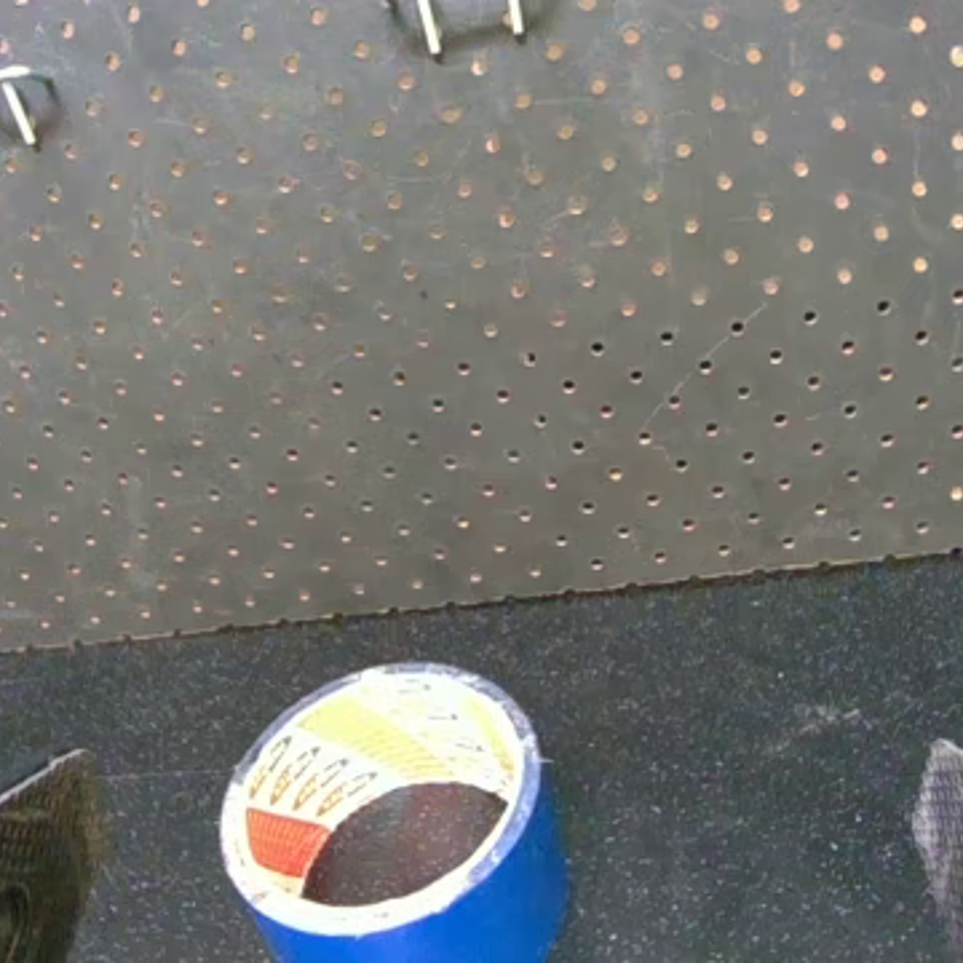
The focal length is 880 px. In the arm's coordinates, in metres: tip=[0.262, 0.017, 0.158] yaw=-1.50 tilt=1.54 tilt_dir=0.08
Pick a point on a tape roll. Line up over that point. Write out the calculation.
Tape roll: at (386, 819)
Spot straight below the gripper: below the image
Offset right in the image: about -0.072 m
Offset up in the image: about 0.121 m
Image right, in the arm's axes = (cos(yaw), sin(yaw)) = (cos(-1.50), sin(-1.50)) = (0.071, -0.997)
Image up, in the arm's axes = (-sin(yaw), cos(yaw)) = (0.997, 0.071)
Move = offset right * image right + offset up * image up = -0.072 * (0.071, -0.997) + 0.121 * (0.997, 0.071) = (0.116, 0.080) m
New position = tip + move = (0.262, 0.017) + (0.116, 0.080) = (0.378, 0.097) m
Length of the move = sqrt(0.116^2 + 0.080^2) = 0.141 m
Lined up to begin with (within 0.02 m)? 0.141 >= 0.02, so no
